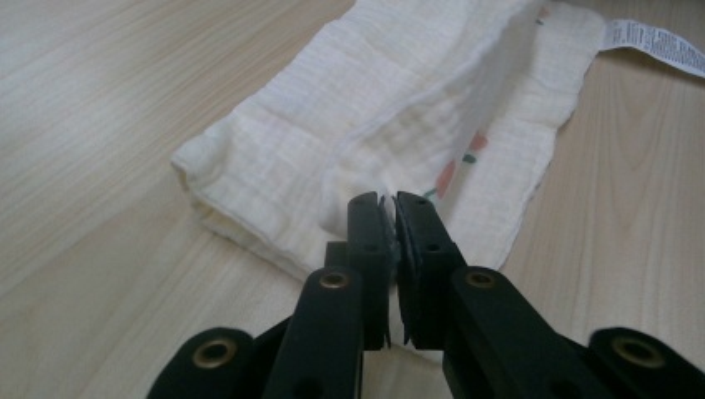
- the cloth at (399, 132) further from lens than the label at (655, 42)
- No.
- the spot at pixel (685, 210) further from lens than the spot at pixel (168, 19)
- No.
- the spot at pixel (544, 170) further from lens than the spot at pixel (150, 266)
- Yes.
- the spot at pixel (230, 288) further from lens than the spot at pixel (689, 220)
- No.
